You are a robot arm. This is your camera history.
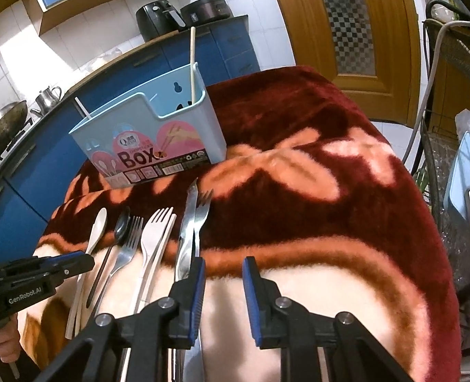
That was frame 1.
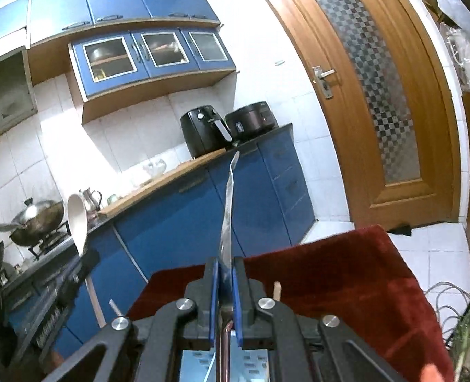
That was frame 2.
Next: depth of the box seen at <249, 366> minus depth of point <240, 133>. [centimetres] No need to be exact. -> -117 cm
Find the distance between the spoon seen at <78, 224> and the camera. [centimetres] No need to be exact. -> 17 cm
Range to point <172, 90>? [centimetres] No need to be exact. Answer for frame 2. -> 130 cm
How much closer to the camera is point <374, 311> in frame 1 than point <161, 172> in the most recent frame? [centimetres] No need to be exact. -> 94 cm
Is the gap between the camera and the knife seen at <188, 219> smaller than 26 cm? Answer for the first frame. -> Yes
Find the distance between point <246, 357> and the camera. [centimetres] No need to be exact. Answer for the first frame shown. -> 10 cm
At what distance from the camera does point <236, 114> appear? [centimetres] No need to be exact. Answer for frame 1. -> 31 cm
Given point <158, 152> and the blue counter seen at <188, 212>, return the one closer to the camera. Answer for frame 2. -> The blue counter seen at <188, 212>
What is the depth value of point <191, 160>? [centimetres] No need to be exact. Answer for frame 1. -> 24 cm
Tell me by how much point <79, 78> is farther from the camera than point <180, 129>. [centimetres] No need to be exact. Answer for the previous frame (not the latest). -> 47 cm
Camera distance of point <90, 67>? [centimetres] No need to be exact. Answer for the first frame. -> 70 cm
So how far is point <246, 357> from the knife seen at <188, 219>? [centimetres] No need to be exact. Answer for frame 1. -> 12 cm
